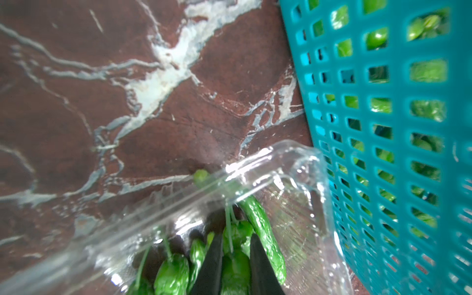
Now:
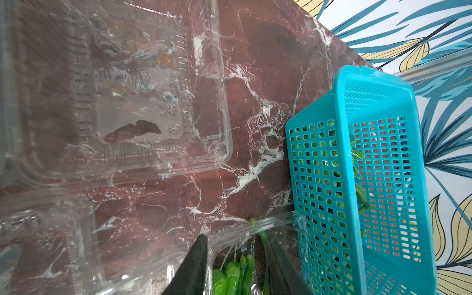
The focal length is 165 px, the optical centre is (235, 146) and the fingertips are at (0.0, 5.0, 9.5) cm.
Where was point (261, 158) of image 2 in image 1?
[187, 17]
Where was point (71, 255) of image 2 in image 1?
out of view
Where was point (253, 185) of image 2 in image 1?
[184, 97]
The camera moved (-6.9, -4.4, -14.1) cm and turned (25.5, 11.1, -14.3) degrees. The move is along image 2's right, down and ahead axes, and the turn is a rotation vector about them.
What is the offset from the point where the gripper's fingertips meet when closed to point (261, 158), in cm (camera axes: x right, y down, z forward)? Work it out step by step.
Match in image 1: (187, 17)
Lens distortion: small
Without the rotation = (187, 17) rotated by (-25.5, -11.1, 14.3) degrees = (185, 96)
Shift in x = 185 - 261 = -76 px
Pixels from centre = 185 - 235 = -50 px
Depth = (focal length × move right - pixels from centre × move ahead) / shift = (165 × (-6.9) - (-50) × (-14.1)) / (-76) = (-1138.5 - 705) / (-76) = -1843.5 / (-76) = 24.3 cm
Right of the camera ≈ 3.8 cm
Down from the camera ≈ 1.6 cm
Offset = (right, down, depth) - fingertips = (3.8, 1.6, 24.3) - (0.0, 5.0, 9.5) = (3.8, -3.4, 14.8) cm
Between the fingers? no
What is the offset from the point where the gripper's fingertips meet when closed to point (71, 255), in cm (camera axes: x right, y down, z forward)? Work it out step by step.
Match in image 1: out of view, so can't triangulate
Depth by eye ≈ 13.4 cm
Right of the camera ≈ -13.3 cm
Down from the camera ≈ 8.3 cm
Offset = (right, down, depth) - fingertips = (-13.3, 8.3, 13.4) - (0.0, 5.0, 9.5) = (-13.3, 3.3, 3.9) cm
Between the fingers? no
